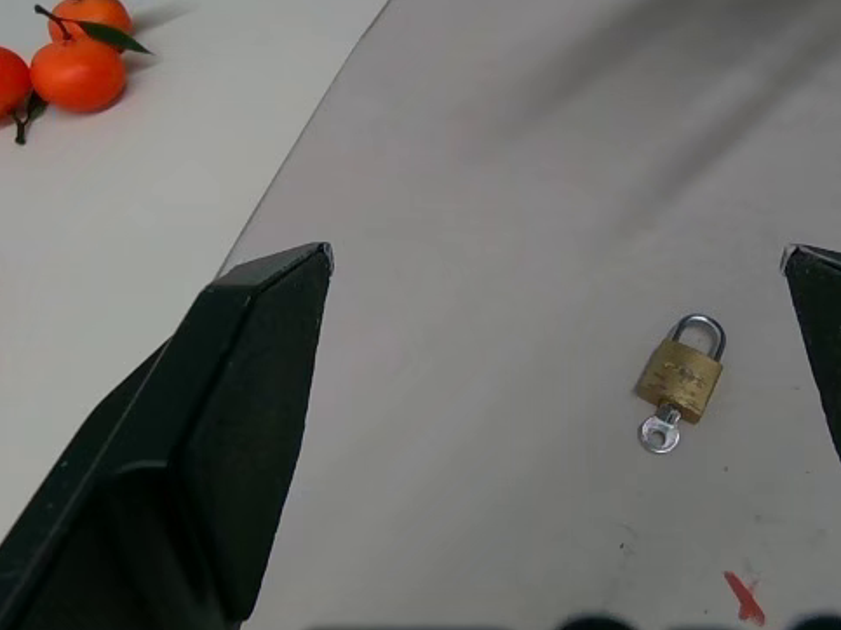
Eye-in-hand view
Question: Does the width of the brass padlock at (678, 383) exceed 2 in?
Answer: No.

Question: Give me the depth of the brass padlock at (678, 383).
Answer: 23.6 cm.

